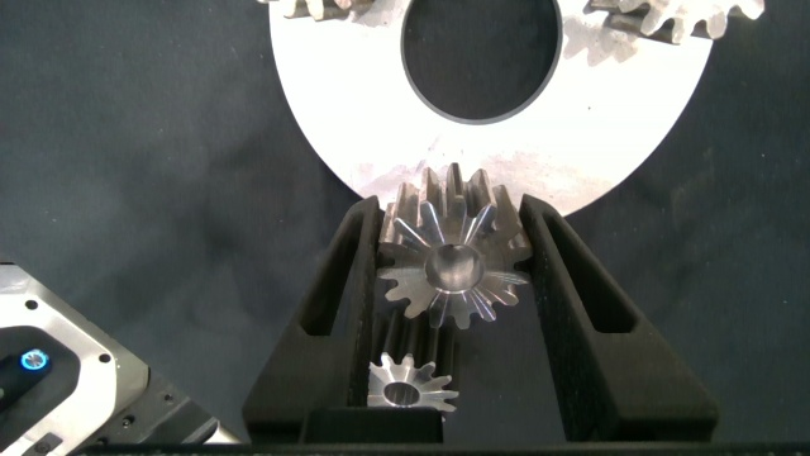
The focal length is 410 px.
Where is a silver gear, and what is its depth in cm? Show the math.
Position in the image: (453, 251)
Edge pixels: (380, 242), (530, 249)
Apparent span = √((530 − 380)² + (249 − 242)²) = 150 px
True span ≈ 3.8 cm
Distance from the camera = focal length × true span / apparent span = 410 × 3.8 / 150 = 10.4 cm
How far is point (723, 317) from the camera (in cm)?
17.5
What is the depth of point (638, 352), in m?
0.072
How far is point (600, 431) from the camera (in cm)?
6.8
